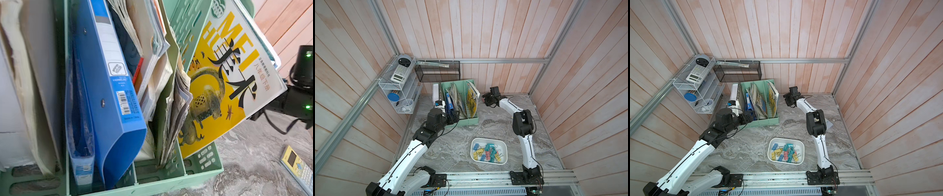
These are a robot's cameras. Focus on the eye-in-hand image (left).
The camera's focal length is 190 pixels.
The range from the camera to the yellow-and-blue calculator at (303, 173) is 19.0 inches.
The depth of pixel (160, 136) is 11.7 inches.
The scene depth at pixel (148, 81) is 7.9 inches.
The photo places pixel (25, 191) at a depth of 12.0 inches.
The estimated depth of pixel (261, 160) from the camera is 18.7 inches.
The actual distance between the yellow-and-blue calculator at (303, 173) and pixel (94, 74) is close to 24.4 inches.
